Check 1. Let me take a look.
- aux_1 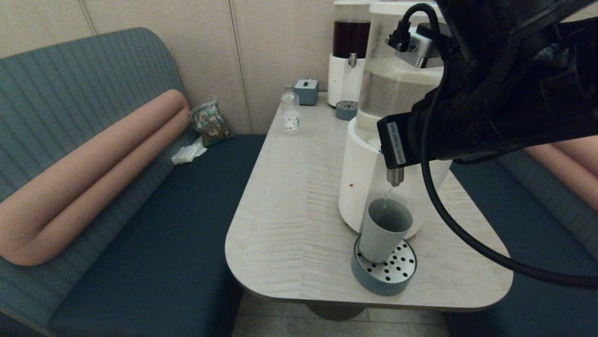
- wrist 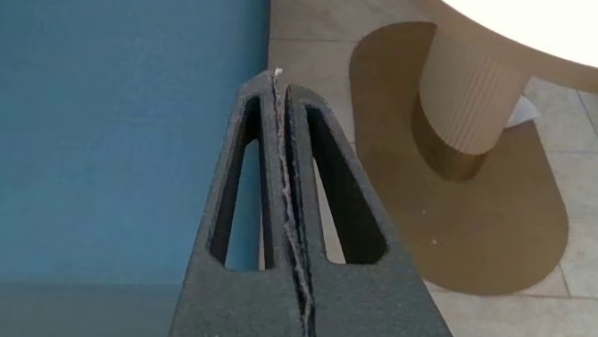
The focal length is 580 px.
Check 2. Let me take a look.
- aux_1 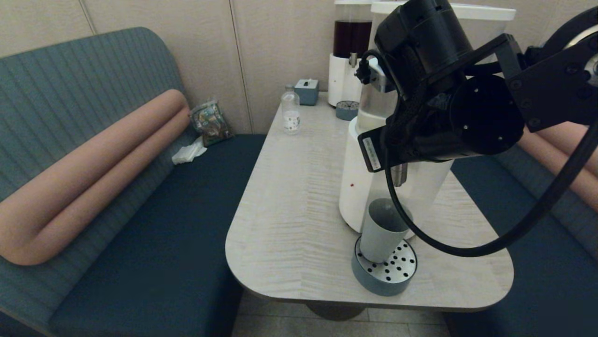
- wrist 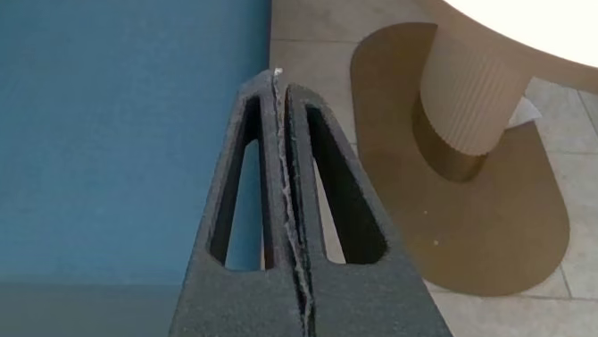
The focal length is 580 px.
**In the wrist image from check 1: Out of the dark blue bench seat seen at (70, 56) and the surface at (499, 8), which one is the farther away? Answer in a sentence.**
The dark blue bench seat seen at (70, 56) is the more distant one.

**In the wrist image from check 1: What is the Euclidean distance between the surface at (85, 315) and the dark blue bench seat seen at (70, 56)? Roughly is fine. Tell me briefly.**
Around 329mm, point to point.

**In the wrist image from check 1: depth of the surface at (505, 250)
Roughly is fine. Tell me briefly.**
The depth is 1143mm.

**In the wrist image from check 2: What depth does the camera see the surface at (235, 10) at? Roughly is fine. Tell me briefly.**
Depth: 797mm.

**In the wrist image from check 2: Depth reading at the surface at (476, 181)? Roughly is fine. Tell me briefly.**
It's roughly 1232mm from the lens.

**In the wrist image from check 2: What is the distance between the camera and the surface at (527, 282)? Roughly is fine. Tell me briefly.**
Approximately 1113mm.

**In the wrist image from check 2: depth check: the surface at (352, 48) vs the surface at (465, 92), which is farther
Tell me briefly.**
The surface at (352, 48), by depth.

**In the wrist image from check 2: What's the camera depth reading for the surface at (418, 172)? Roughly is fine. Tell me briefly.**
I'd estimate 1234mm.

